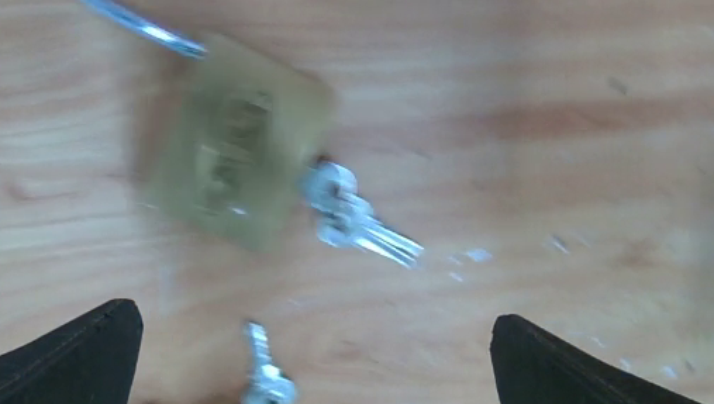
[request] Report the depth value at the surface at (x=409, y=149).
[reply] Around 24.6 cm
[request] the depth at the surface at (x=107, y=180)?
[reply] Around 22.4 cm
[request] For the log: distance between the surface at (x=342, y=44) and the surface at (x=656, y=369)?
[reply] Around 21.9 cm
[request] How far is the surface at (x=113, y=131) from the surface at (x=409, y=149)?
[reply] Around 11.3 cm
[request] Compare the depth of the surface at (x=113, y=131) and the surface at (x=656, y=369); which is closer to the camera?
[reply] The surface at (x=113, y=131)
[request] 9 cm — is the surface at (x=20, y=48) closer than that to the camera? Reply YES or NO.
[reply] NO
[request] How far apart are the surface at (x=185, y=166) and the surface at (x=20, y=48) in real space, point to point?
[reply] Around 6.9 cm
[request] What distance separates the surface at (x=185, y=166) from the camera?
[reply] Around 22.8 cm
